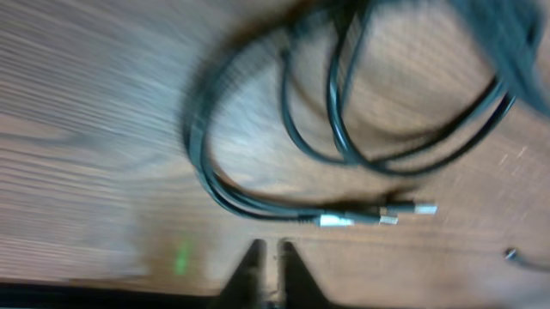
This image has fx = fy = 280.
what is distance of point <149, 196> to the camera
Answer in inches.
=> 7.0
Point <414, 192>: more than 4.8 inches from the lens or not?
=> Yep.
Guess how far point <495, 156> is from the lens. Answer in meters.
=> 0.177
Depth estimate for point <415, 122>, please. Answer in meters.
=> 0.151
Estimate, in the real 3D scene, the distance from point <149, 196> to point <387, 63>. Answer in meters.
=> 0.156
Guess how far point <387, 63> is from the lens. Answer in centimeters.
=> 12.5
